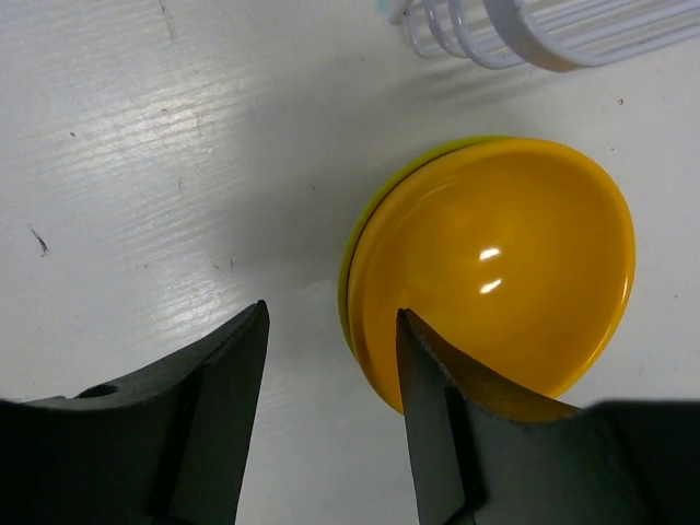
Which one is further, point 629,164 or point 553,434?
point 629,164

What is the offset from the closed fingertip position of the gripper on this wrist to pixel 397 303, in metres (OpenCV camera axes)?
(0.027, -0.001, 0.034)

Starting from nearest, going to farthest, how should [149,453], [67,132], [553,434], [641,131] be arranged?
[553,434], [149,453], [67,132], [641,131]

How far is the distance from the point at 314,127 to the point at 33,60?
0.357 feet

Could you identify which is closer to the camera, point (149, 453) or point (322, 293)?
point (149, 453)

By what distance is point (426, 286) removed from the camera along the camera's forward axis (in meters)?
0.19

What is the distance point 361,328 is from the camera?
0.479 ft

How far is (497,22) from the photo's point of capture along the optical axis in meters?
0.08

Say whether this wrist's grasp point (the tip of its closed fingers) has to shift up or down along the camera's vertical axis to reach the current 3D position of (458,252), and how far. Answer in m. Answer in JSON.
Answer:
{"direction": "up", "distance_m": 0.023}

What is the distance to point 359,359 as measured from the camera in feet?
0.49

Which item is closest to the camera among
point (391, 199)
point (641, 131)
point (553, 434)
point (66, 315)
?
point (553, 434)

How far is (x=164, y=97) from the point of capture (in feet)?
0.56

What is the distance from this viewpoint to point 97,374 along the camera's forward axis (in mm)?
200

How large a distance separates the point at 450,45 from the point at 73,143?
16.3 centimetres

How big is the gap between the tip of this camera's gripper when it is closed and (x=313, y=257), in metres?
0.06

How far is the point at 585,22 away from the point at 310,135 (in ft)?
0.45

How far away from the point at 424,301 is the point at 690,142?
173 millimetres

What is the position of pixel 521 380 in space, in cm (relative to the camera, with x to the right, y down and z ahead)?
(7.4, 4.9, 18.1)

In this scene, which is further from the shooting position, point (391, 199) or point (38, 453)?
point (391, 199)

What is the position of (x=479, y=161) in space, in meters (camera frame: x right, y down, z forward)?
(0.042, -0.033, 0.136)

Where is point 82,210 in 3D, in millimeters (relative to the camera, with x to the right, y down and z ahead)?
(-112, -23, 178)

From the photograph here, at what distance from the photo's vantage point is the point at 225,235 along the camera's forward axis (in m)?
0.19

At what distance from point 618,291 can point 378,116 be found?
122 mm

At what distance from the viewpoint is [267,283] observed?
203 millimetres

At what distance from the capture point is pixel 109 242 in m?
0.18

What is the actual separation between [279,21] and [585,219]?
5.71 inches

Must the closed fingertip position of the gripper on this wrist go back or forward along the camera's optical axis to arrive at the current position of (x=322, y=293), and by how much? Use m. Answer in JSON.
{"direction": "forward", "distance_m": 0.061}
